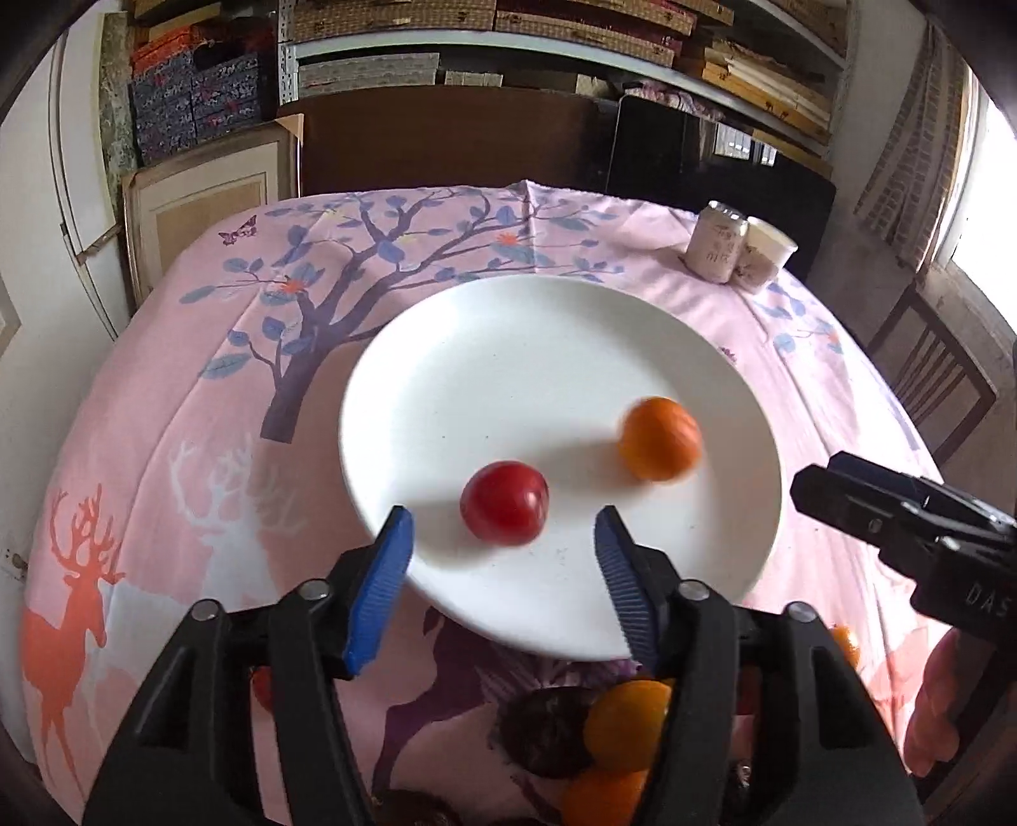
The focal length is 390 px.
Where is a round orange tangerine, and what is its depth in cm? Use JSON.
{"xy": [662, 439], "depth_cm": 18.5}
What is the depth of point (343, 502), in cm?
19.0
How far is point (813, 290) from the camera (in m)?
1.16
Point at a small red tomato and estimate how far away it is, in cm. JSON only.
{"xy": [506, 502], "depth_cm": 15.3}
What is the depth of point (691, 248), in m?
0.41
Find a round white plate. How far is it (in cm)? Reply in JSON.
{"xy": [560, 356], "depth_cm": 26.8}
